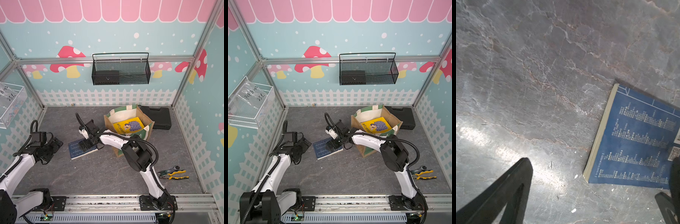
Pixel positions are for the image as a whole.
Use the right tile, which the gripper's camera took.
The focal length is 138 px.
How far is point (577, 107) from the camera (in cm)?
17.7
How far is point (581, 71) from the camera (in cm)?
17.1
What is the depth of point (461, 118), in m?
0.128
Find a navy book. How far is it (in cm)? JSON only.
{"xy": [639, 141], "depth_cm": 21.2}
